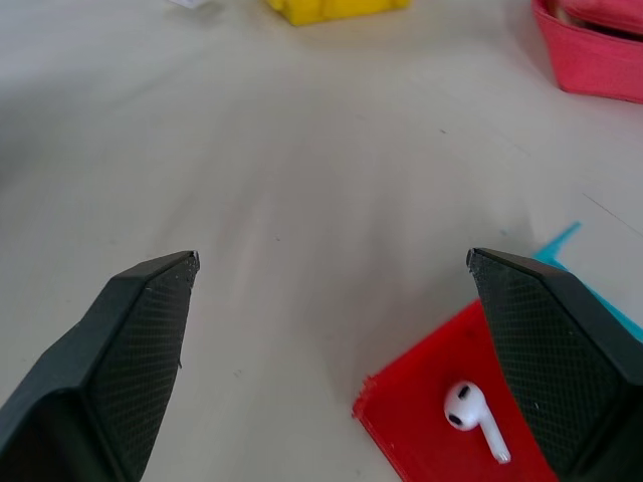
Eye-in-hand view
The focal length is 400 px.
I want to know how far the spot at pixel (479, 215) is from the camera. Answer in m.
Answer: About 0.256 m.
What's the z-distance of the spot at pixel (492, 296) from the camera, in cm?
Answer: It's roughly 9.2 cm from the lens.
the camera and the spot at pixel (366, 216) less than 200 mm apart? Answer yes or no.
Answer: No
